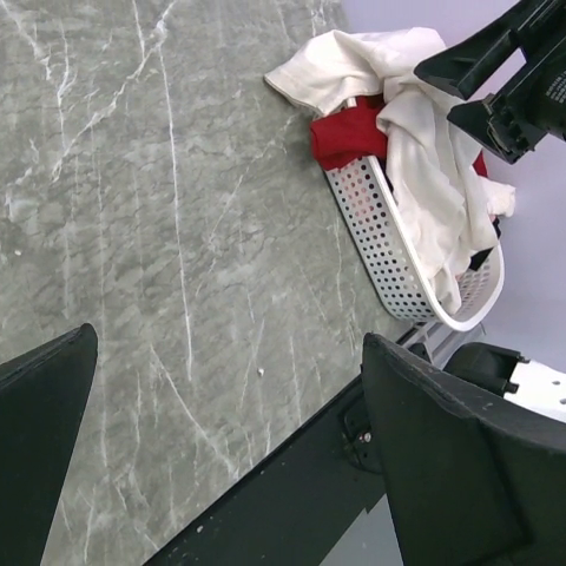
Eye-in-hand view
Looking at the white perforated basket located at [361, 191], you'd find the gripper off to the left in this shot.
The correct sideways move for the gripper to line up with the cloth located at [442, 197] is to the right.
